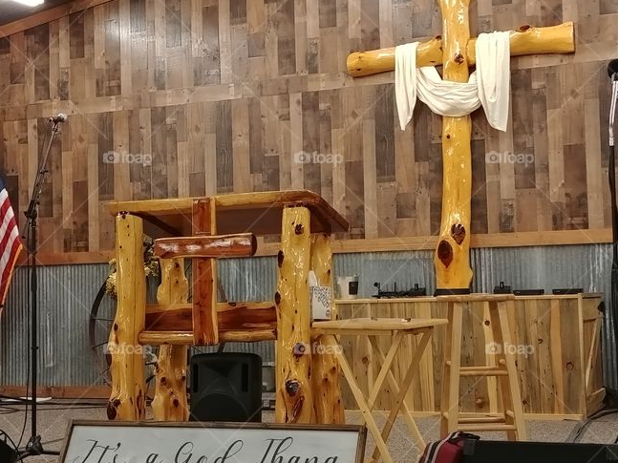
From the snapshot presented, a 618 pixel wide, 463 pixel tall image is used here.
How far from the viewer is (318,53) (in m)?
7.81

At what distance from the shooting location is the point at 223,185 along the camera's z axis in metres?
8.06

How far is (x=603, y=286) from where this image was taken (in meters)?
6.88

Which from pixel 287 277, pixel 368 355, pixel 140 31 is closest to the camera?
pixel 287 277

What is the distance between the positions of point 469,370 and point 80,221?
16.6 ft

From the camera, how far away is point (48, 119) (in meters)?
8.79

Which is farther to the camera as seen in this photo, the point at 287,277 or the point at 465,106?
the point at 465,106

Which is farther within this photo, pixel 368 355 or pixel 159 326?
pixel 368 355

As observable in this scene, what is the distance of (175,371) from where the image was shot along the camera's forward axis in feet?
15.4

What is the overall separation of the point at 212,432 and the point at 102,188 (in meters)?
5.03

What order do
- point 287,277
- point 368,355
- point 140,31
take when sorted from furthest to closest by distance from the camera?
point 140,31 → point 368,355 → point 287,277

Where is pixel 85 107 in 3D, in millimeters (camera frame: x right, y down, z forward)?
(-2115, -1175, 8673)

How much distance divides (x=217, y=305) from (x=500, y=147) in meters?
3.53

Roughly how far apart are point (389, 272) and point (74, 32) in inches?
153

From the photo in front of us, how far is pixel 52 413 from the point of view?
722cm

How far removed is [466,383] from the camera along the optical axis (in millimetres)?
6698

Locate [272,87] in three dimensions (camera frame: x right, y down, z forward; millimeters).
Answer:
(-315, -1250, 7955)

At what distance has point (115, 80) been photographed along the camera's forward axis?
857 centimetres

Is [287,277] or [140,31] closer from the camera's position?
[287,277]

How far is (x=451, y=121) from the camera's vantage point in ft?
23.6

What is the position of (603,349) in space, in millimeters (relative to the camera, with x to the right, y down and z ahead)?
(2170, 873, 6830)

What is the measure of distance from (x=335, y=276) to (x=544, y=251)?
1686mm

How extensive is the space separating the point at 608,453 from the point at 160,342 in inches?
83.9
